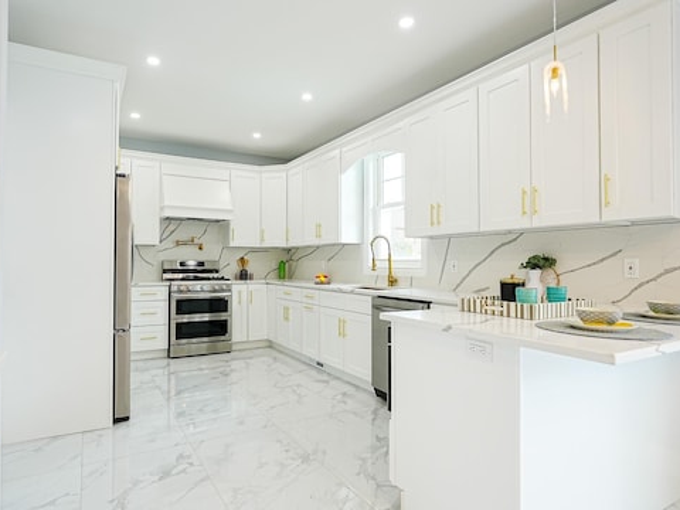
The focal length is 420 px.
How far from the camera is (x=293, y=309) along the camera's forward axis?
4.85 m

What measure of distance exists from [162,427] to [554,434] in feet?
7.89

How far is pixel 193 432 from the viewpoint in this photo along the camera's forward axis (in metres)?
2.73

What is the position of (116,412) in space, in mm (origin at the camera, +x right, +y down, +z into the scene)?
(-1605, 1134, 2858)

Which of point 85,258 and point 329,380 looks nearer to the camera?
point 85,258

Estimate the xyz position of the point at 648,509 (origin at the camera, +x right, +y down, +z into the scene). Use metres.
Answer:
(1.35, 1.12, 1.99)

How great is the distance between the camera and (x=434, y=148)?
338 cm

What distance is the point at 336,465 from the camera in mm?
2375

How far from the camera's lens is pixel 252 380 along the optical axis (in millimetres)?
3989

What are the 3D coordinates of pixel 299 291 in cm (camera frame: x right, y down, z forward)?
(-47, 41, 475)

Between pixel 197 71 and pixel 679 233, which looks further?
pixel 197 71

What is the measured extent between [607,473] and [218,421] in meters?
2.28

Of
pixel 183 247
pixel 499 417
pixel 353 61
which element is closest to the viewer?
pixel 499 417

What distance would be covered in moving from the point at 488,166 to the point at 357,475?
2.13 meters

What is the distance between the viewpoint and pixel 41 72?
2570 millimetres

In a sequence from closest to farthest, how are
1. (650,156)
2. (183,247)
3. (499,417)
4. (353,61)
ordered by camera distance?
(499,417), (650,156), (353,61), (183,247)

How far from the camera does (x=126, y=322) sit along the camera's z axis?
115 inches

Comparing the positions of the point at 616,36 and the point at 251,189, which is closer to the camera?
the point at 616,36

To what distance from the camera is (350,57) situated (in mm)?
3238

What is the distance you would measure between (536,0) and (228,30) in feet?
6.31

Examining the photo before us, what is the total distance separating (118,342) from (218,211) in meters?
2.64

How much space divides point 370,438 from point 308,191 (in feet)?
10.2

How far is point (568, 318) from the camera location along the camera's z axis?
6.76ft
